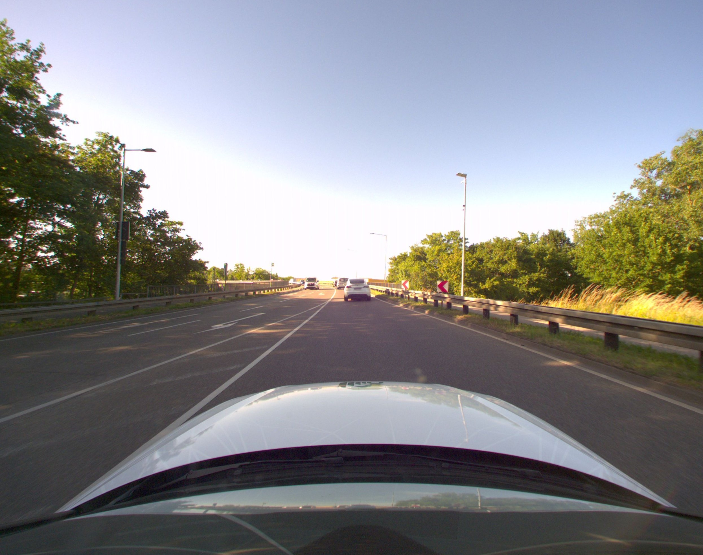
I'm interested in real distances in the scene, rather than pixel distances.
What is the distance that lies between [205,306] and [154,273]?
6.74m

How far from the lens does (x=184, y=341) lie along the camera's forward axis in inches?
280

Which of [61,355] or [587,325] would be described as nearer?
[587,325]

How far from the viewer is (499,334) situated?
279 inches

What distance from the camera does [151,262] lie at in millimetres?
19609

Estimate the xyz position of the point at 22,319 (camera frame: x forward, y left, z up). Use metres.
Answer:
(9.05, 10.56, -1.34)

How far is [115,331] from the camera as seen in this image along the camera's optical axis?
9098 millimetres

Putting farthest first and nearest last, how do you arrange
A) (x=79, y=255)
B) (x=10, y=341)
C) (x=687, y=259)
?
(x=687, y=259)
(x=79, y=255)
(x=10, y=341)

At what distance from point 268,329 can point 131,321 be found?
7187mm

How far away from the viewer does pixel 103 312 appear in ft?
43.6

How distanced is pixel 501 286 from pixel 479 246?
1118 cm

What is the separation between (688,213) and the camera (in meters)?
34.2

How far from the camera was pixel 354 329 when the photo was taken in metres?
8.42

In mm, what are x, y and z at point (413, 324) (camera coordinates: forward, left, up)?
(9095, -2087, -1555)

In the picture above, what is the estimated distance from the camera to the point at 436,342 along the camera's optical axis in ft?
21.5

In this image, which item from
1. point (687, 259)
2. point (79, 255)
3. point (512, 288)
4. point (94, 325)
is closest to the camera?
point (94, 325)

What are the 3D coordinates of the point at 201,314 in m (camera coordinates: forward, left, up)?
(13.29, 7.14, -1.78)

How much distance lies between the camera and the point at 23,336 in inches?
338

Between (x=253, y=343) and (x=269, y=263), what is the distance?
26.5 meters

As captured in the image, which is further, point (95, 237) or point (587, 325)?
point (95, 237)

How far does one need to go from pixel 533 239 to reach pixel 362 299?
1451 inches

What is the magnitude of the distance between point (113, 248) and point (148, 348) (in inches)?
543
